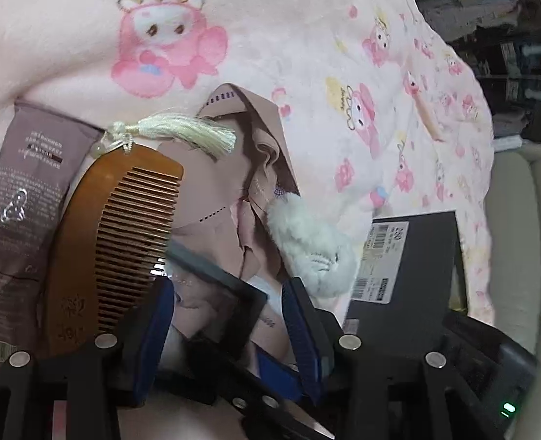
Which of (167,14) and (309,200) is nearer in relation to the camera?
(167,14)

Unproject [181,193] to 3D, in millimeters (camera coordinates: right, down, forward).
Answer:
(-45, -14, 148)

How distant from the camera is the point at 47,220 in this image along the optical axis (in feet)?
0.309

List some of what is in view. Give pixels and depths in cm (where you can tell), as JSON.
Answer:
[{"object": "dark box", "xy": [412, 271], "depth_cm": 27.5}, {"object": "folded pinkish-brown cloth", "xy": [227, 183], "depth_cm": 17.1}, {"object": "grey padded headboard", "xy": [529, 242]}, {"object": "mauve tube", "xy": [17, 222], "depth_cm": 8.4}, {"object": "wooden comb", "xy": [115, 242], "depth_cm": 11.8}, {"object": "pink cartoon-print blanket", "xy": [81, 12], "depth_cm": 9.3}]

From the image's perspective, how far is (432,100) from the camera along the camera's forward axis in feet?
2.098

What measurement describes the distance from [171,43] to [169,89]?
0.096 ft

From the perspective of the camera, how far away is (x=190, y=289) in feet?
0.467

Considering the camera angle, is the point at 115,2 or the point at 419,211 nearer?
the point at 115,2

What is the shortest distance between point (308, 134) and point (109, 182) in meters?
0.162

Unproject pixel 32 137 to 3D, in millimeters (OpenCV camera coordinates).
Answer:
(-94, -33, 88)

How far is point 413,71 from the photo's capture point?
48.5 centimetres

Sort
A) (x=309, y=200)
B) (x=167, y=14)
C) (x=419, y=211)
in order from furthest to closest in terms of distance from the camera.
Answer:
(x=419, y=211), (x=309, y=200), (x=167, y=14)

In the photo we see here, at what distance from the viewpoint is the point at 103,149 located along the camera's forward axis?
4.55 inches

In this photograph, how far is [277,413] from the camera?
10.7 centimetres

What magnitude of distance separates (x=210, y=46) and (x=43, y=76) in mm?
106

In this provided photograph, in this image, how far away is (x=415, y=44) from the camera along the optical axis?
0.599m

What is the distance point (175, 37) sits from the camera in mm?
141
